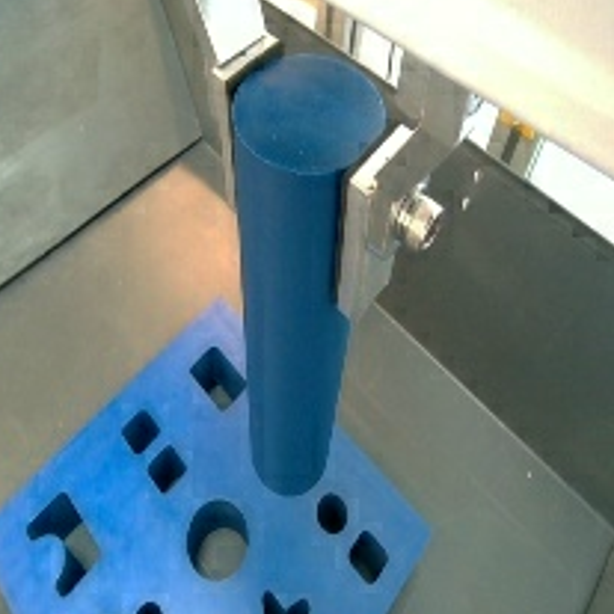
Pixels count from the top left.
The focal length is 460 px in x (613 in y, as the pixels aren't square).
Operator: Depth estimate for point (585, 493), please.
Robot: Roughly 39.8 centimeters.
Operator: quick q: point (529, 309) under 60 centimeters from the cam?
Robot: Yes.
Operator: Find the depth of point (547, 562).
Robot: Roughly 37.7 centimeters.
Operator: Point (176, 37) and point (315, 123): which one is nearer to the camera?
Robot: Point (315, 123).
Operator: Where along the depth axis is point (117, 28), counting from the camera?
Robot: Roughly 50.1 centimeters.
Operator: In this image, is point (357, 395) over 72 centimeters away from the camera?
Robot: No.
